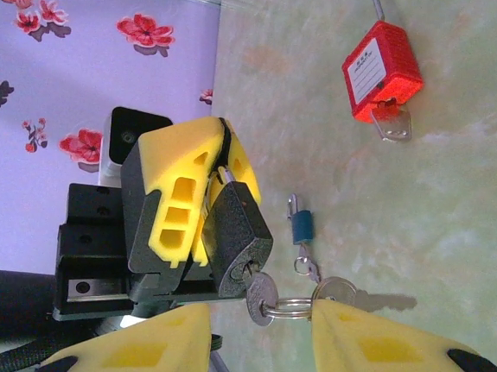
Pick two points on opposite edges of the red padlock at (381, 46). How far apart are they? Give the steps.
Real size ≈ 3.8 cm
Endpoints: (346, 58), (407, 38)
Size in pixels = √((407 − 346)² + (58 − 38)²) = 64 px
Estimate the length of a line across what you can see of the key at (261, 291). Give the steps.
Real size ≈ 1.9 cm
Endpoints: (258, 265), (265, 325)
Size in pixels = √((265 − 258)² + (325 − 265)²) = 60 px
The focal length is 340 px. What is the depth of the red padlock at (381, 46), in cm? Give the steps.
Distance from the camera = focal length × real size ÷ size in pixels = 340 × 3.8 ÷ 64 = 20.2 cm
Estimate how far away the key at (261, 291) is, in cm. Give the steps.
Distance from the camera = focal length × real size ÷ size in pixels = 340 × 1.9 ÷ 60 = 10.8 cm
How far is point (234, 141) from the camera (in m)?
0.138
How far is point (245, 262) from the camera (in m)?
0.110
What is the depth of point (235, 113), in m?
0.520
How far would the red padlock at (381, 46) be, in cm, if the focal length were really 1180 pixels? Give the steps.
Distance from the camera = focal length × real size ÷ size in pixels = 1180 × 3.8 ÷ 64 = 70.1 cm
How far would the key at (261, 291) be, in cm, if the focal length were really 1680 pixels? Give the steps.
Distance from the camera = focal length × real size ÷ size in pixels = 1680 × 1.9 ÷ 60 = 53.2 cm
